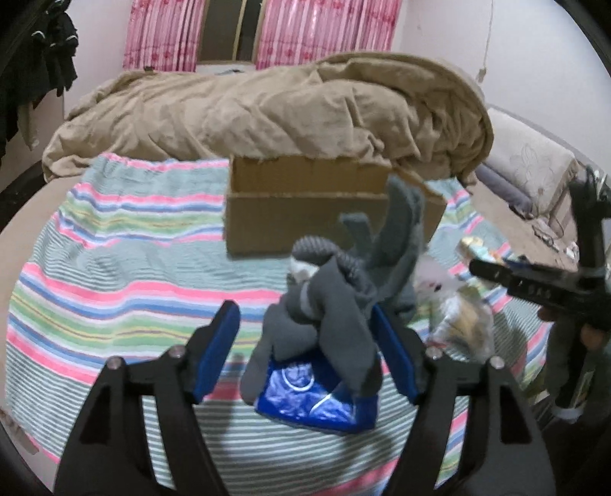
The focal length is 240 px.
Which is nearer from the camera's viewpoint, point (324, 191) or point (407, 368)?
point (407, 368)

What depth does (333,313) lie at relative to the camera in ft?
0.348

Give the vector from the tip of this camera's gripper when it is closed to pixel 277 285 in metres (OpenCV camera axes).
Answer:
(-0.024, -0.001, 0.072)

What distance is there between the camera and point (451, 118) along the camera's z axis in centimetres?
41.6

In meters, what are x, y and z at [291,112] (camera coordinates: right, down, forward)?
(-0.024, -0.254, 0.391)

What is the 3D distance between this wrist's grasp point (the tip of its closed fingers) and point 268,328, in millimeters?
25

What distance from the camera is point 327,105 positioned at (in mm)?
393

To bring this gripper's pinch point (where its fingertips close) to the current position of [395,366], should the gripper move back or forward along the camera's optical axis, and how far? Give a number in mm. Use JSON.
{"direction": "back", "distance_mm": 51}

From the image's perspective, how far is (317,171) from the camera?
0.312 meters

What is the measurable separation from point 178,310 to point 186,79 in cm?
68.7

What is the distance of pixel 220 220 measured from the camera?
0.283m

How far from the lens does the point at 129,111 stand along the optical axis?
338 millimetres

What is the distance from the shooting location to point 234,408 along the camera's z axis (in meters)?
0.117

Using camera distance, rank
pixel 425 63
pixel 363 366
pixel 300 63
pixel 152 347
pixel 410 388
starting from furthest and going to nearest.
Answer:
1. pixel 300 63
2. pixel 425 63
3. pixel 152 347
4. pixel 363 366
5. pixel 410 388

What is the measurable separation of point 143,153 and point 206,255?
1.078ft

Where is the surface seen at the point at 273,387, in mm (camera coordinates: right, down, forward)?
(-18, 83, 120)

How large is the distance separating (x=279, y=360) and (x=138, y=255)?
0.171 meters

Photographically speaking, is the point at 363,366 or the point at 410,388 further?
the point at 363,366

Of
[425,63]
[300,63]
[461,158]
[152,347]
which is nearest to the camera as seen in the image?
[152,347]

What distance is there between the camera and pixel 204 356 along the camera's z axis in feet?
0.238

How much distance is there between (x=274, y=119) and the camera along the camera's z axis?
0.396 metres

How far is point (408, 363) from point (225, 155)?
438mm

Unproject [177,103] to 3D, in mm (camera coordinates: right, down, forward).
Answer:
(-275, -311, 382)

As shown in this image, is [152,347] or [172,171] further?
[172,171]

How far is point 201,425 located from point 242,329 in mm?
81

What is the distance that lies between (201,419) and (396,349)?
0.401 feet

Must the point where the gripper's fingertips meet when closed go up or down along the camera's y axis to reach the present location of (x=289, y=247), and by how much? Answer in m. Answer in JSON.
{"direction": "up", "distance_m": 0.034}
